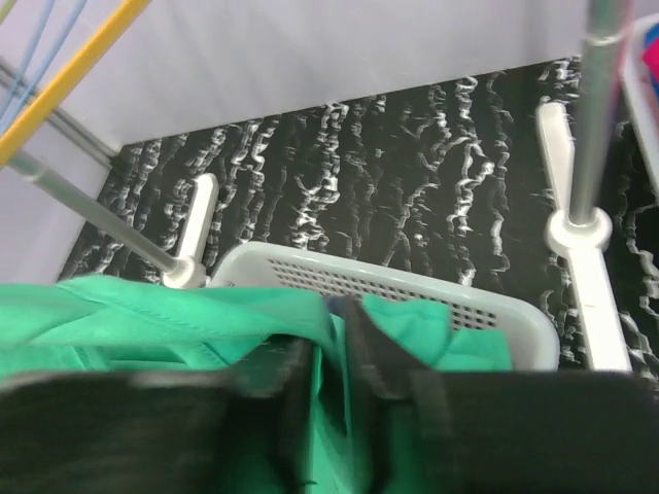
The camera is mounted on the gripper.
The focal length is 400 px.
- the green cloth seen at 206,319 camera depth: 11.7 centimetres.
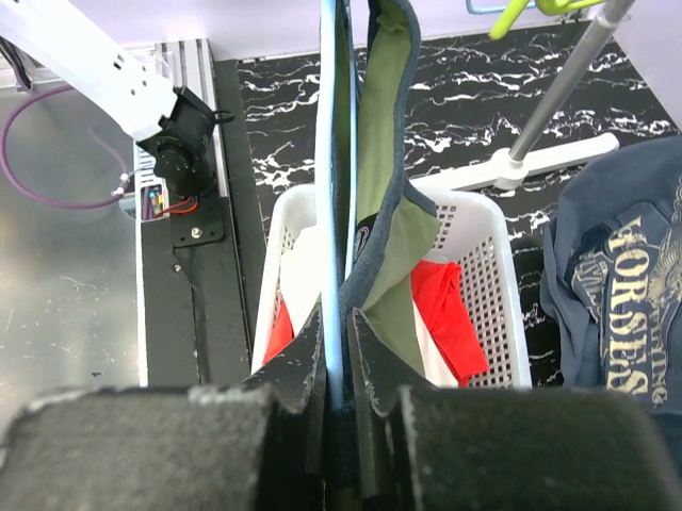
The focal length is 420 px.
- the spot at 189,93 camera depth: 48.1 centimetres.
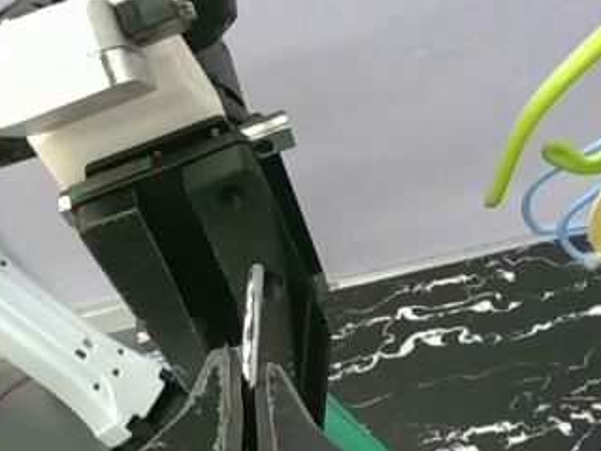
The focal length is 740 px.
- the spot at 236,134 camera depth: 23.0 centimetres.
